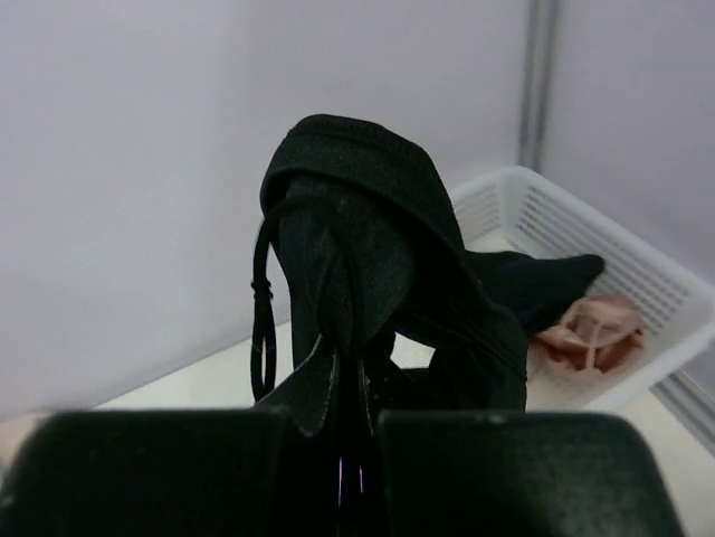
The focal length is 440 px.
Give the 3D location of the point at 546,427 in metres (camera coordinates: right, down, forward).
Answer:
(0.015, 0.012, 0.033)

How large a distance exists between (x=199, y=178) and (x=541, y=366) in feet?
1.506

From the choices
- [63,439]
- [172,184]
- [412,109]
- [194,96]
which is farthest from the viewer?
[412,109]

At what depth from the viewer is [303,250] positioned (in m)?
0.135

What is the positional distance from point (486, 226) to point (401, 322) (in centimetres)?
58.0

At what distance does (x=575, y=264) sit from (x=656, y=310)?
0.335 ft

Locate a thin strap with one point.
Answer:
(263, 323)

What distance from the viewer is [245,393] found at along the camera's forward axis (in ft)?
2.020

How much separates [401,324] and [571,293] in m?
0.432

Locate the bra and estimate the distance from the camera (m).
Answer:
[358, 224], 0.133 m

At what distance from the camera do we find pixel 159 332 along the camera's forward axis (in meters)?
0.616

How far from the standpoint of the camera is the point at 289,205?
0.140m

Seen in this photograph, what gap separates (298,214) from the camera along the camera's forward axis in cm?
13.9

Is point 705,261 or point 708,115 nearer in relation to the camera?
point 708,115

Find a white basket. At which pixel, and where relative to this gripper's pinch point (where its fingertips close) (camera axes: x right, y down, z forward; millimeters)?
(638, 273), offset (341, -16, 370)

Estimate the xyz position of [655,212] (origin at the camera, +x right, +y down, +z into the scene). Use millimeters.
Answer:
(338, -65, 488)

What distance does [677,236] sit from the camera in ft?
1.544

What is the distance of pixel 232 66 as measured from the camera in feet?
1.387

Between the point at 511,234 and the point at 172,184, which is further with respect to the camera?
the point at 511,234

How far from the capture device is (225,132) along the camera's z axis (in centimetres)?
46.5
